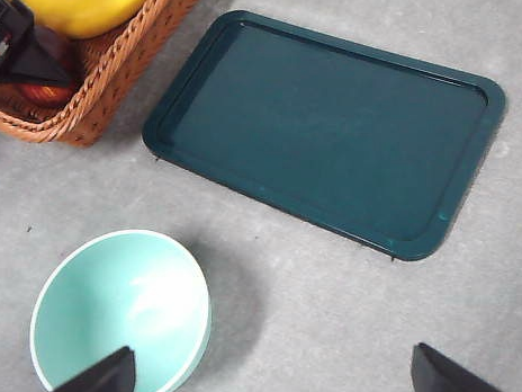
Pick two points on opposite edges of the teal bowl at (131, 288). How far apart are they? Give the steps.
Physical size ≈ 12.3 cm
Edges: (39, 296), (209, 336)
Apparent size = √((209 - 39)² + (336 - 296)²) = 175 px
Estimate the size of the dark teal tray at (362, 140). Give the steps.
Physical size ≈ 26.8 cm
Edges: (187, 62), (471, 180)
Apparent size = √((471 - 187)² + (180 - 62)²) = 308 px
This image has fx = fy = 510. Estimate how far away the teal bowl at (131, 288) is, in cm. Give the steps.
Distance from the camera = focal length · physical size / apparent size = 510 · 12.3 / 175 = 35.8 cm
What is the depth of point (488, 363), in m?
0.325
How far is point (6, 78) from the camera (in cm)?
40.2
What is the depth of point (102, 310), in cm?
37.9
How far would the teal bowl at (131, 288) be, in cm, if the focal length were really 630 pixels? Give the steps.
Distance from the camera = focal length · physical size / apparent size = 630 · 12.3 / 175 = 44.3 cm
